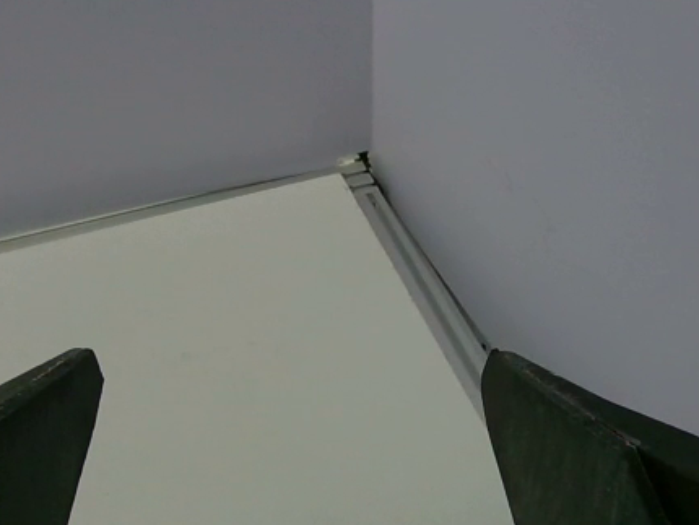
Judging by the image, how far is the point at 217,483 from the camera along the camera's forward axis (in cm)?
53.2

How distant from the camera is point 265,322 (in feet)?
2.163

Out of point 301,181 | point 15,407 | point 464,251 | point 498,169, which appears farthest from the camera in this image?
point 301,181

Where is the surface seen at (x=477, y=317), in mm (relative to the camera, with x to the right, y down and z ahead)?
(132, 58, 686)

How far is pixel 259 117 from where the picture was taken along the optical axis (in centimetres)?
80.1

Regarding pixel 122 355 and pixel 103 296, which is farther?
pixel 103 296

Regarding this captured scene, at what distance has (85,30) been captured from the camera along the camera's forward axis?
2.130 feet

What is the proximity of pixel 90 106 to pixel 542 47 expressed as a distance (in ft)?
1.630

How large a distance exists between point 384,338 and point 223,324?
166 mm

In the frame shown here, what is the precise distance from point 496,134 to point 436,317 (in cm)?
20.6

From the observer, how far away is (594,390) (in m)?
0.515

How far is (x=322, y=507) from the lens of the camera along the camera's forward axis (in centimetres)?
51.8

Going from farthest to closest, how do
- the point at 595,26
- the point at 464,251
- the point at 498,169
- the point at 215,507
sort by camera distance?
the point at 464,251 > the point at 498,169 > the point at 215,507 > the point at 595,26

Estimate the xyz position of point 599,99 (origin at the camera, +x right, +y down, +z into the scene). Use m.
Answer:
(0.158, -0.103, 0.425)

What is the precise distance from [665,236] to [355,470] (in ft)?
0.987

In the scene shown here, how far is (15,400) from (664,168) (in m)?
0.378

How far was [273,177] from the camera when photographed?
87.3 cm

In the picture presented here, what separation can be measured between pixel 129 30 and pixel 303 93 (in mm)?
223

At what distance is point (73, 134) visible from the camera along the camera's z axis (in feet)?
2.389

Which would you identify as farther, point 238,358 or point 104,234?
point 104,234

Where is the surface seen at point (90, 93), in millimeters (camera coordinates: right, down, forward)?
(-293, -191, 699)

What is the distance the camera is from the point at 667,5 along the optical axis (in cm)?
35.6

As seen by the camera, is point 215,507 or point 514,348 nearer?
point 215,507
